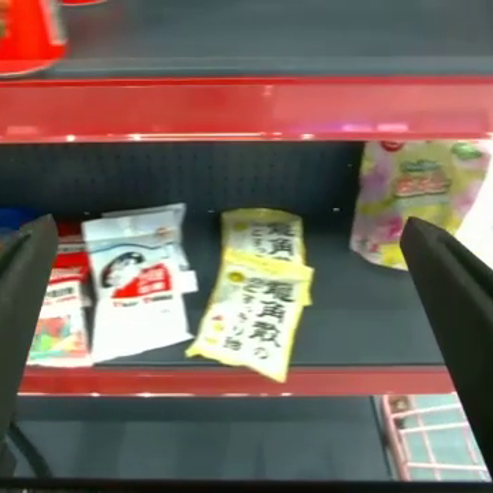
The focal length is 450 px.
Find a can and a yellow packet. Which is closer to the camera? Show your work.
Can: at (10, 29), depth ≈ 27.0 cm
Yellow packet: at (259, 295), depth ≈ 65.2 cm
Depths: 27.0 < 65.2
Closer: can
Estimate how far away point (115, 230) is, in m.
0.698
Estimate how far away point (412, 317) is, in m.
0.652
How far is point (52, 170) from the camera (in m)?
0.739
